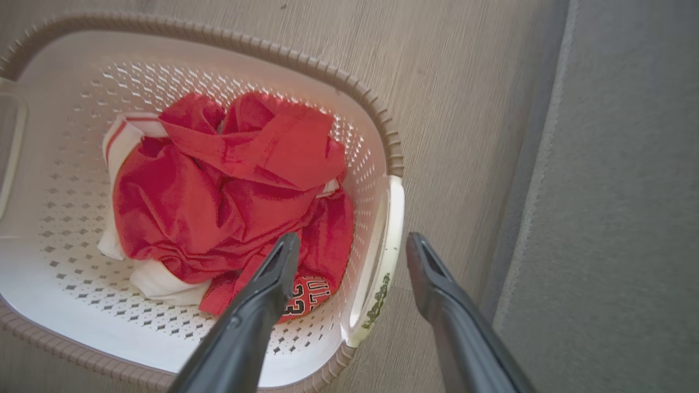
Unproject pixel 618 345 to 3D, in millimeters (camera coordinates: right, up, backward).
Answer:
(129, -72, -123)

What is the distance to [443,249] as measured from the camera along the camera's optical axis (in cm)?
33.1

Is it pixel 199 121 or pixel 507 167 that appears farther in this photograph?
pixel 507 167

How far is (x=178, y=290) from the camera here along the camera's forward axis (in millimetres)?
241

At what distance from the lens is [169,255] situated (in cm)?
23.4

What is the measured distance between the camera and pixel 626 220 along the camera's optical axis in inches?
5.35

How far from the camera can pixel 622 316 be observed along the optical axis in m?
0.125

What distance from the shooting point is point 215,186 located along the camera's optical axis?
241 millimetres

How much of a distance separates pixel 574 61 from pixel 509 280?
6.97 inches

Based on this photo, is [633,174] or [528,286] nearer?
[633,174]

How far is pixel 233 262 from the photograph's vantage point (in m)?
0.244

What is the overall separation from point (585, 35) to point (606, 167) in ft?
0.384

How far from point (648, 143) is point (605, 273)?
0.071 metres

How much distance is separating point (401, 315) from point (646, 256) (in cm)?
24.7

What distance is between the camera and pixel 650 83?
0.140 meters

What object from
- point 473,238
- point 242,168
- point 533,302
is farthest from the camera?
point 473,238

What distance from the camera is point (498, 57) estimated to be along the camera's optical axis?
34.1 centimetres

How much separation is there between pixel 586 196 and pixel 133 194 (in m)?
0.339

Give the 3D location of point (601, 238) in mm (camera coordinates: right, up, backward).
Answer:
(141, -24, -146)

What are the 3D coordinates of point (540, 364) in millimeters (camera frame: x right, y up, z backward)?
(117, -103, -161)

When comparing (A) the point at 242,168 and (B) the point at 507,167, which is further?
(B) the point at 507,167

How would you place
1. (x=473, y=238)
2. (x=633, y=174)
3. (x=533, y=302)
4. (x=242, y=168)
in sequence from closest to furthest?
(x=633, y=174), (x=533, y=302), (x=242, y=168), (x=473, y=238)

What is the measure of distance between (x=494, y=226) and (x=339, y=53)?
0.291 meters
